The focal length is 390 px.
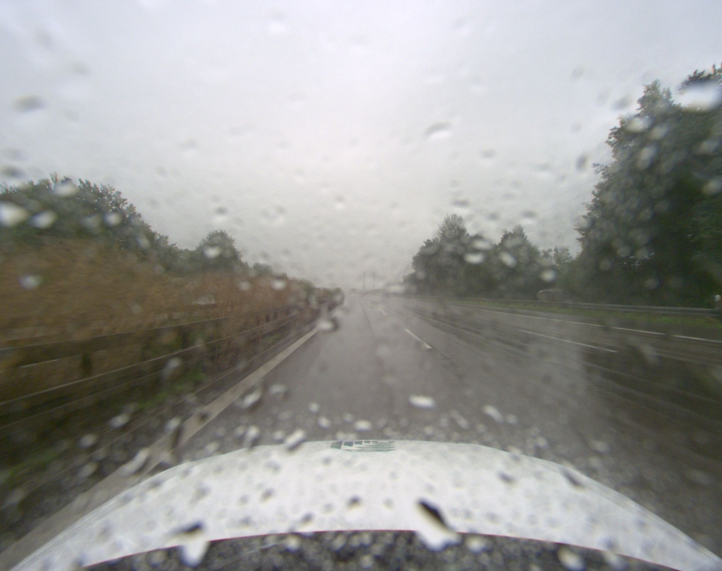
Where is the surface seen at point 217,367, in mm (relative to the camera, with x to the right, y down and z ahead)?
(-2737, 1546, 7400)

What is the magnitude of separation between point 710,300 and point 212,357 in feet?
99.2

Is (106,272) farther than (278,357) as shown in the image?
No

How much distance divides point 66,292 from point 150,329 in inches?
55.5

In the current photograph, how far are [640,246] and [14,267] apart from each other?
3141cm

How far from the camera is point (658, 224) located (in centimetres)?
2657

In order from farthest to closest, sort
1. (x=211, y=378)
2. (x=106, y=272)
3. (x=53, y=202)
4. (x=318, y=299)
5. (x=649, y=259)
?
(x=53, y=202) > (x=649, y=259) > (x=318, y=299) > (x=211, y=378) > (x=106, y=272)

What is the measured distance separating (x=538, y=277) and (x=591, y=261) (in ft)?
66.9

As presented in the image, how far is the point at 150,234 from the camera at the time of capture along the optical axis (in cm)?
7030

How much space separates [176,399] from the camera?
5239 mm

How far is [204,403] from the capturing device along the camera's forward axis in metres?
5.59

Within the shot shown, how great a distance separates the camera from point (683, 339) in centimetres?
1194

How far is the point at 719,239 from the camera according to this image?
21445mm

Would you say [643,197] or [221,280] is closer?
[221,280]

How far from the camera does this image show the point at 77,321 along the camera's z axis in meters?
5.23

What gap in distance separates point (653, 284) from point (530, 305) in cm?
1072

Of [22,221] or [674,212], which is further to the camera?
[22,221]

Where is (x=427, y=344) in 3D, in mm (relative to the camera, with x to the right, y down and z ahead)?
(1922, 1697, 11438)

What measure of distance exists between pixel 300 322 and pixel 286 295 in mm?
2599

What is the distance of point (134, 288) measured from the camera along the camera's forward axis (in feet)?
18.6

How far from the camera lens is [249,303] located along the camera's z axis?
12230 millimetres

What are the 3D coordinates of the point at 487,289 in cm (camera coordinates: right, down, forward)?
(1861, 64, 5850)

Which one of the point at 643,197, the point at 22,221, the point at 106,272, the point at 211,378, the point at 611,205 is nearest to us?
the point at 106,272
